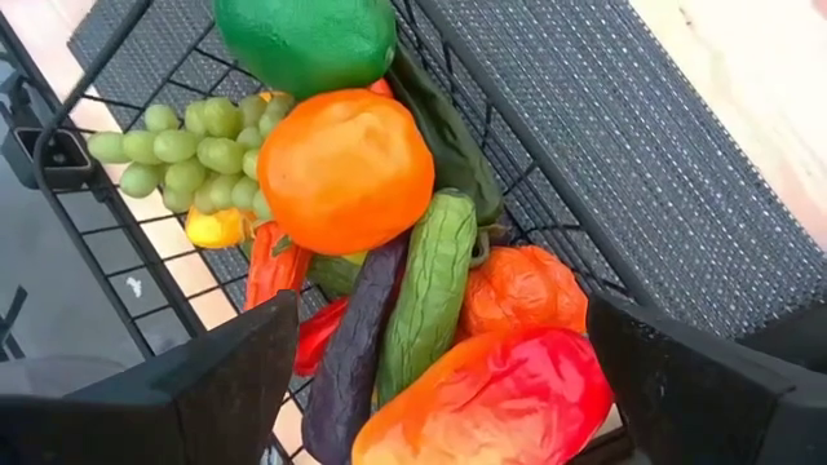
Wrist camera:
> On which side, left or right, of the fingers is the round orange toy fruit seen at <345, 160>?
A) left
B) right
A) left
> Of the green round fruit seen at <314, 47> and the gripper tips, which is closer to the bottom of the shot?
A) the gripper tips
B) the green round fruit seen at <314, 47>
A) the gripper tips
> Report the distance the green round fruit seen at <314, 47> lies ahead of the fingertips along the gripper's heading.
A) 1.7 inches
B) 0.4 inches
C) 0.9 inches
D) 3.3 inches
D) 3.3 inches
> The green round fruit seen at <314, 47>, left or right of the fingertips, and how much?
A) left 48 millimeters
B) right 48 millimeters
A) left 48 millimeters
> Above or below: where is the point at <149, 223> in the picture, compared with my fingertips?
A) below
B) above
B) above
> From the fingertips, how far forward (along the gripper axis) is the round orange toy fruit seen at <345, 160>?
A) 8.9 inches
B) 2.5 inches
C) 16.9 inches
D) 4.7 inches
B) 2.5 inches
